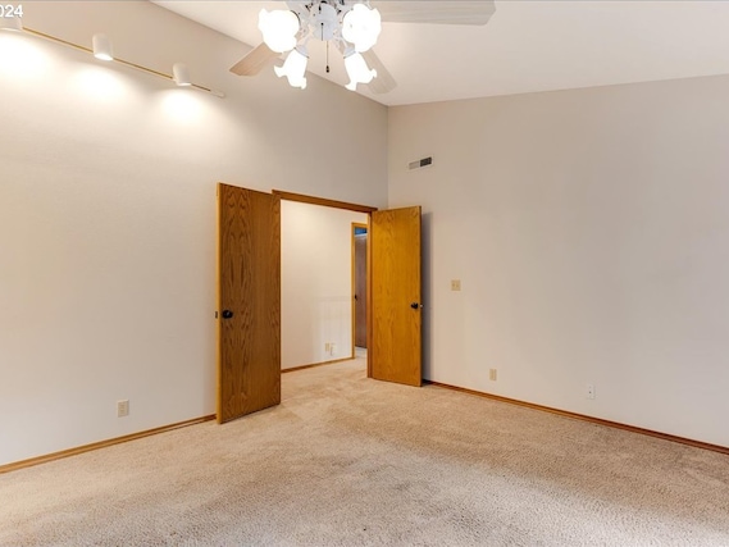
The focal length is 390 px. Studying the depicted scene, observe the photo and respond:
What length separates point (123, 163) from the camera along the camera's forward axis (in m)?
2.92

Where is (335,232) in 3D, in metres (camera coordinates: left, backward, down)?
(0.44, -5.84, -0.61)

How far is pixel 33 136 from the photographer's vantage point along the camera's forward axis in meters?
2.58

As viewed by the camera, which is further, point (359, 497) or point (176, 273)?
point (176, 273)

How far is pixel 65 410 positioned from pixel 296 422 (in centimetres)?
161

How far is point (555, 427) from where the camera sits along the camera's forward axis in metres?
3.18

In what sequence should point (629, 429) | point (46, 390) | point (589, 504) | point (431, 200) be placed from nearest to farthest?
1. point (589, 504)
2. point (46, 390)
3. point (629, 429)
4. point (431, 200)

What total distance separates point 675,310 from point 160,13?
456 cm

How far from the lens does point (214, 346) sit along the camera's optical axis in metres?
3.40

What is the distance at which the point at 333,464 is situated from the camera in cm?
256

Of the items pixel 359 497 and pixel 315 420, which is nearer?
pixel 359 497

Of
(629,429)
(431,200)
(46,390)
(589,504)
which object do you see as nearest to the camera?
(589,504)

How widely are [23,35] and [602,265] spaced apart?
4460 millimetres

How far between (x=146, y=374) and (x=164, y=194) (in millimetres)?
1407

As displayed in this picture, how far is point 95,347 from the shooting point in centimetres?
280

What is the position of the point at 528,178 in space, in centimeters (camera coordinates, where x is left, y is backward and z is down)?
(-157, -367, -90)

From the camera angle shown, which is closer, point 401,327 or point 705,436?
point 705,436

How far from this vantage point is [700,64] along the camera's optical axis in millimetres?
2633

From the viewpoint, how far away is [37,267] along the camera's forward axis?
2588mm

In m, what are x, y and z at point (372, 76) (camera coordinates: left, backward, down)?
(-0.04, -2.13, -1.08)

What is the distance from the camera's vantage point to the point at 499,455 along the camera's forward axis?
268 centimetres

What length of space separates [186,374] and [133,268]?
3.11 ft

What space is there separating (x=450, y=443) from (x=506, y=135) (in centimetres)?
289
